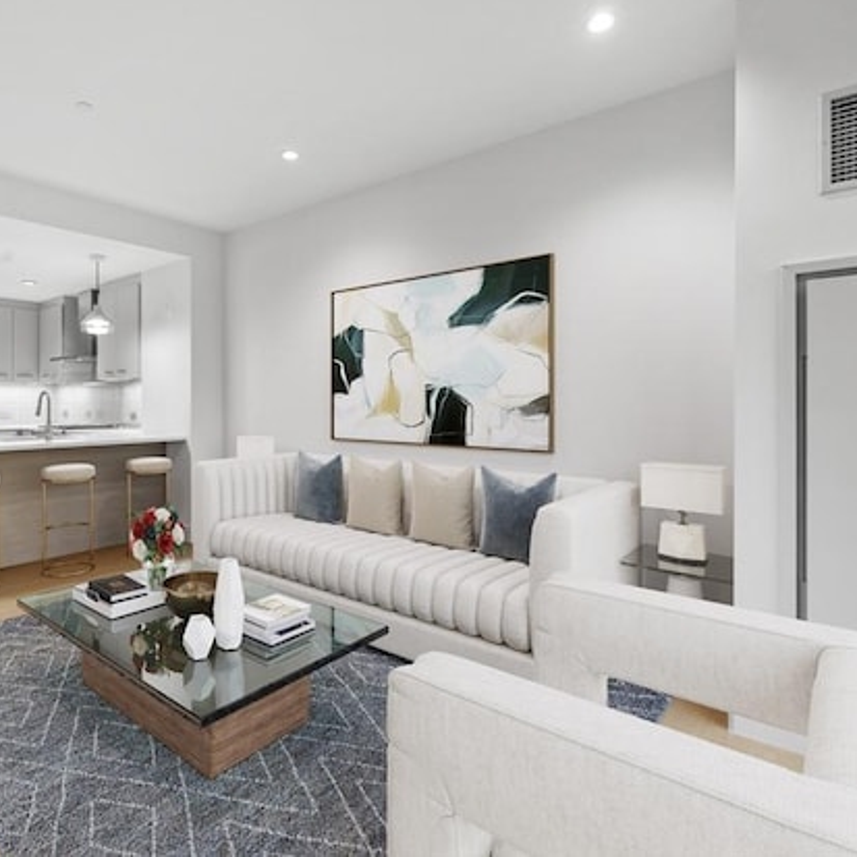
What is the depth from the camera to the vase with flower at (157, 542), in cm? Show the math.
Edge pixels: (158, 506), (158, 588)
Physical size across the view ≈ 35.2 cm
Apparent size = 588 − 506 = 82 px
Focal length ≈ 580 px
Distance = focal length × physical size / apparent size = 580 × 35.2 / 82 = 249.0 cm
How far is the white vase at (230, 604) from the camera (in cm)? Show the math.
Edge pixels: (229, 557), (229, 651)
Physical size across the view ≈ 33.6 cm
Apparent size = 651 − 557 = 94 px
Distance = focal length × physical size / apparent size = 580 × 33.6 / 94 = 207.3 cm
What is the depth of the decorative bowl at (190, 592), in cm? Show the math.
Edge pixels: (163, 588), (216, 588)
Physical size across the view ≈ 21.1 cm
Apparent size = 216 − 163 = 53 px
Distance = focal length × physical size / apparent size = 580 × 21.1 / 53 = 230.9 cm
